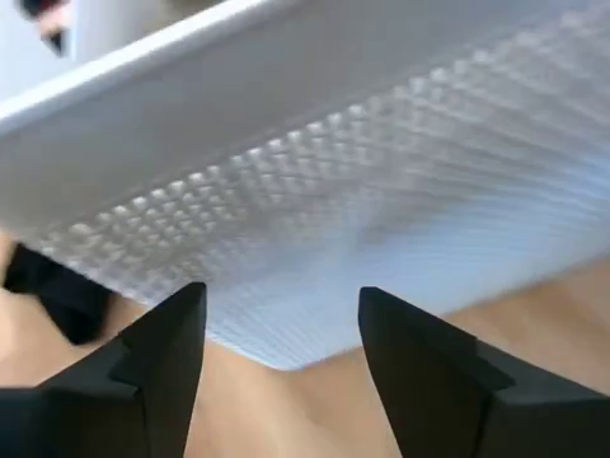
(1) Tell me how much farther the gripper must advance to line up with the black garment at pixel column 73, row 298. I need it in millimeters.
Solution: 167 millimeters
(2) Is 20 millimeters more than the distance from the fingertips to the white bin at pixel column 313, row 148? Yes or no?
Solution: no
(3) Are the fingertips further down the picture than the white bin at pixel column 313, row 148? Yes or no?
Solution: yes
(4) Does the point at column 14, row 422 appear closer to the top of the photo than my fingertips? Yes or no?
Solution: no
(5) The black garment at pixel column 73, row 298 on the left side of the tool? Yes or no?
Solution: yes
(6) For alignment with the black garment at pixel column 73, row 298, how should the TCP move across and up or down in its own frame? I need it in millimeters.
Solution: left: 136 millimeters, down: 94 millimeters
